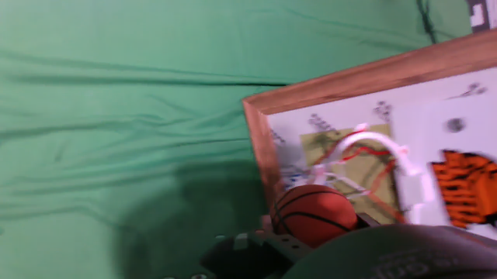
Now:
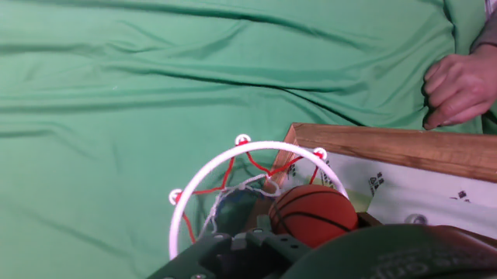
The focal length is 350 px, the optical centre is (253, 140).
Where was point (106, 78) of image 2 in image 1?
[135, 152]
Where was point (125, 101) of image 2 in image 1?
[154, 172]
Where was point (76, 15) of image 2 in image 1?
[104, 92]
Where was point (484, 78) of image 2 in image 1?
hidden
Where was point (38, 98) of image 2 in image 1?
[69, 177]
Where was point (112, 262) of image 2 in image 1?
out of view
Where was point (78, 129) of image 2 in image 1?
[109, 204]
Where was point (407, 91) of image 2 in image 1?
hidden
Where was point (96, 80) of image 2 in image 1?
[126, 155]
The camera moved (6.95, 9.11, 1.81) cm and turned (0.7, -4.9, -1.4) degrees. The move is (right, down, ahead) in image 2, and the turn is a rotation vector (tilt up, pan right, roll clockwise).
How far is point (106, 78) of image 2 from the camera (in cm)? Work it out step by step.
Match in image 1: (135, 152)
Lens distortion: small
Corrected for the turn = (135, 152) rotated by (-0.7, 4.9, 1.4) degrees = (167, 153)
Parallax in y = 153 - 78 = 75 px
Pixels from centre = 153 - 140 = 13 px
Depth = (focal length * move down - pixels from centre * move ahead) / parallax = (350 * 9.11 - 13 * 1.81) / 75 = (3188.5 - 23.53) / 75 = 3164.97 / 75 = 42.2 cm
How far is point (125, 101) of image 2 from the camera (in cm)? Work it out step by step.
Match in image 1: (154, 172)
Lens distortion: small
Corrected for the turn = (154, 172) rotated by (-0.7, 4.9, 1.4) degrees = (185, 174)
Parallax in y = 174 - 101 = 73 px
Pixels from centre = 174 - 140 = 34 px
Depth = (focal length * move down - pixels from centre * move ahead) / parallax = (350 * 9.11 - 34 * 1.81) / 73 = (3188.5 - 61.54) / 73 = 3126.96 / 73 = 42.8 cm
